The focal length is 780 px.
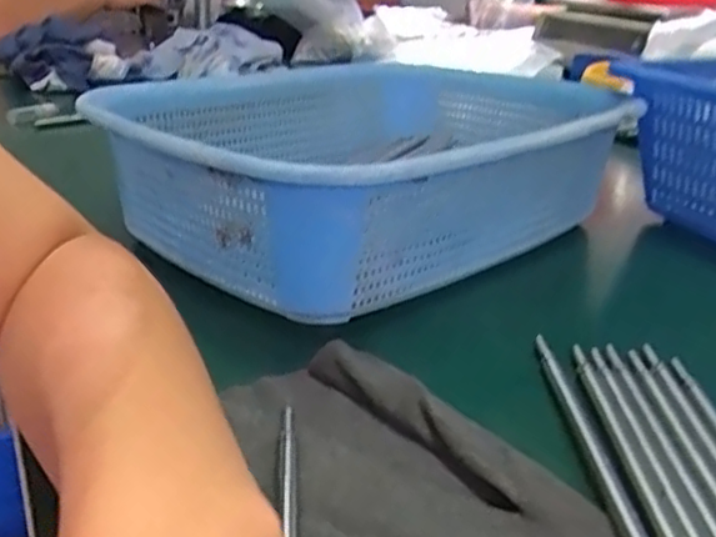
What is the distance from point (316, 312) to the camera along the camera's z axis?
38.8cm

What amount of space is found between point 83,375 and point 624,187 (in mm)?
629

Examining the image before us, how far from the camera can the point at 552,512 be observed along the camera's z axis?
10.14 inches

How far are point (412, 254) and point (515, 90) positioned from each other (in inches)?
9.77

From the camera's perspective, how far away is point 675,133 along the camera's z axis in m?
0.501

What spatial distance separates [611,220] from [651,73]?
11.30 inches

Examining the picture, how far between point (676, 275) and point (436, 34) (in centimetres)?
62.2

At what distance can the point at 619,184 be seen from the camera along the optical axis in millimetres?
743

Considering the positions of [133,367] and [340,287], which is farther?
[340,287]

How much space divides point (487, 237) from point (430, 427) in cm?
18.2

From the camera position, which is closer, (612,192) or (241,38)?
(612,192)

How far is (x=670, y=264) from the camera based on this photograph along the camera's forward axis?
0.564 meters

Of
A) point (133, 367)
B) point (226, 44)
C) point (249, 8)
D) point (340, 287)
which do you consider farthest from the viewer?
point (249, 8)

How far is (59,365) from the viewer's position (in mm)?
225

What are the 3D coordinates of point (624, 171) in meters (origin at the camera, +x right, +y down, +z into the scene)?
(0.247, -0.090, 0.730)

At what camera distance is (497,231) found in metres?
0.459

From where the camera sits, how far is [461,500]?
270 mm

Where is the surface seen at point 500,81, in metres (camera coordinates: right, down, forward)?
(0.110, -0.145, 0.605)

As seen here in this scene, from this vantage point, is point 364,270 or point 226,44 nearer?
point 364,270

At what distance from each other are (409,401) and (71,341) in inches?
5.24

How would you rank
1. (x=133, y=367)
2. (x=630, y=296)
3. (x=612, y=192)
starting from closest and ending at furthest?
(x=133, y=367)
(x=630, y=296)
(x=612, y=192)

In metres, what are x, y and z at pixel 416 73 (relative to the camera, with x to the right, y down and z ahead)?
(0.048, -0.161, 0.640)

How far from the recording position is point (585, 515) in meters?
0.262
